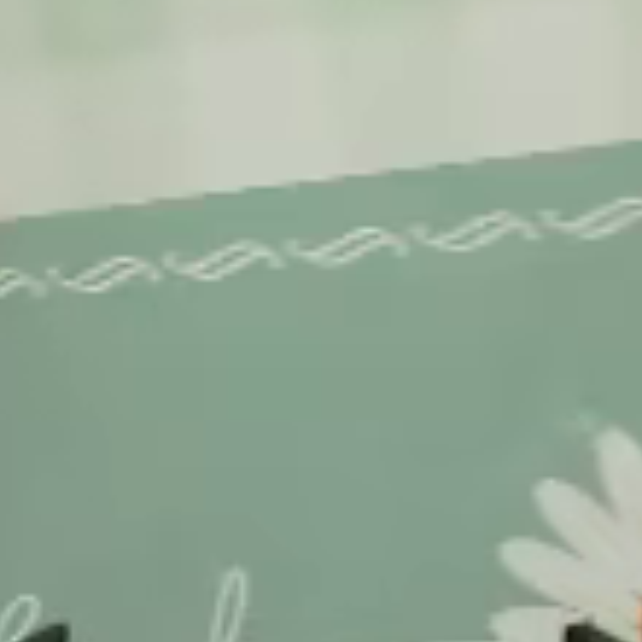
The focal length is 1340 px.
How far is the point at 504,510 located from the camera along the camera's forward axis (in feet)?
1.218

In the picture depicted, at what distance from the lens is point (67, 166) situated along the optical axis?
385 mm

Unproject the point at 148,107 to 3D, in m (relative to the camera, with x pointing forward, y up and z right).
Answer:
(0.380, 0.060, -0.048)

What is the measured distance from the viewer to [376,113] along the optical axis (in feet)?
1.216

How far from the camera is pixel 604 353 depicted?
1.197ft

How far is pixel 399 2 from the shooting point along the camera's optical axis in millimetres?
368

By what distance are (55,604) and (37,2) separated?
0.174 meters

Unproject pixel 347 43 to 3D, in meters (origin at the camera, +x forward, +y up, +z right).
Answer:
(0.371, 0.076, 0.007)

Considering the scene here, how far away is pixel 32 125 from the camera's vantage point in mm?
386

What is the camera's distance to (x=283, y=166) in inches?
14.78

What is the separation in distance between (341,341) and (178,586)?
0.286ft

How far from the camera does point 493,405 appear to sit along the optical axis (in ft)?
1.214

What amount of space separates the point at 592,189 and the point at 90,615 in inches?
7.46

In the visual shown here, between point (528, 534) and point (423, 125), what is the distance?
11.6 centimetres

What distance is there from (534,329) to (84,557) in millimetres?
147

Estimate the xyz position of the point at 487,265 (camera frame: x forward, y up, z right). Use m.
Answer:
(0.368, 0.015, 0.045)

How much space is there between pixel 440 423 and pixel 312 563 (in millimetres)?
55

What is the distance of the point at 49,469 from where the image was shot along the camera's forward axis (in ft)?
1.285
